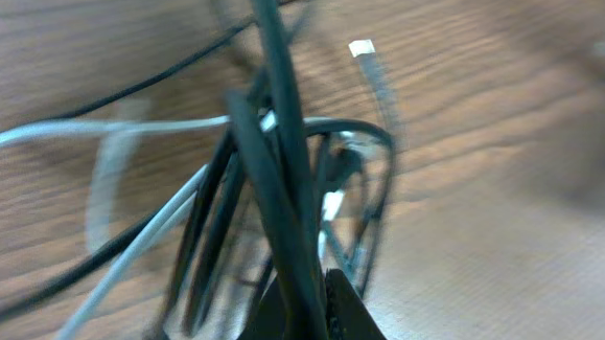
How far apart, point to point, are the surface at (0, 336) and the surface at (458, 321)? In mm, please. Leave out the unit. 256
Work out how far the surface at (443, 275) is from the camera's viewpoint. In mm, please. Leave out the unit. 220
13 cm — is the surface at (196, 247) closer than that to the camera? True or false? false
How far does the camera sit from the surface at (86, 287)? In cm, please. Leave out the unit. 18.2
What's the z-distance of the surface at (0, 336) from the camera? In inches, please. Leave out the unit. 6.8
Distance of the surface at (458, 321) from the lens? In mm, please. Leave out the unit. 218
